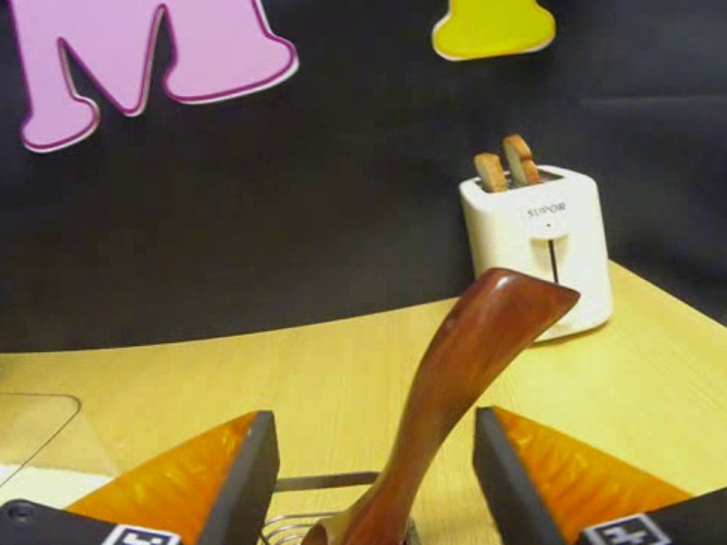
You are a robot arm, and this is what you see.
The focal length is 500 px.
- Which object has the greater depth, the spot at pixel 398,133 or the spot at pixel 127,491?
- the spot at pixel 398,133
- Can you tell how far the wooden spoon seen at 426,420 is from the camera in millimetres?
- 116 mm
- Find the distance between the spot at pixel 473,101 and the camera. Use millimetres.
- 497 mm
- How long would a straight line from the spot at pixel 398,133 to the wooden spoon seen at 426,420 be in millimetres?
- 451 mm
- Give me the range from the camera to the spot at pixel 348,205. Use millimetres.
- 552 mm
